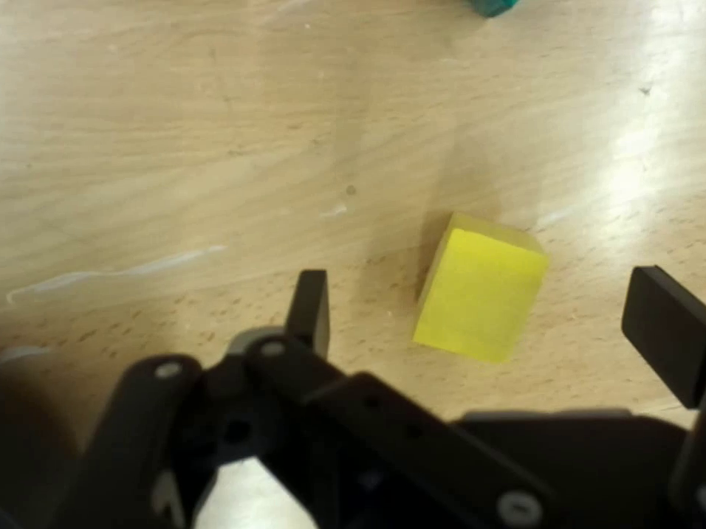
**Question:** the depth at the yellow block at <484, 290>? (in centimetres)
**Answer:** 17.9 centimeters.

**Question:** which of the spot at pixel <619, 331> and the spot at pixel <249, 400> does the camera see from farther away
**Answer:** The spot at pixel <619, 331>.

**Question:** how far is it the spot at pixel <403, 292> to the yellow block at <484, 290>
(in centimetres)
**Answer:** 4.3 centimeters.

**Question:** From the camera's point of view, which is nearer: the spot at pixel <674, 178> or the spot at pixel <503, 467>?
**Answer:** The spot at pixel <503, 467>.

**Question:** What distance is the spot at pixel <382, 364> from the camera at? (in centimetres)
**Answer:** 22.2 centimeters.

**Question:** Need depth of the spot at pixel <403, 292> from the camera. (in centimetres)
**Answer:** 21.4 centimeters.

**Question:** Is the gap between the camera and the spot at pixel <377, 263> smaller than 40 centimeters? Reply YES or NO.
**Answer:** YES.

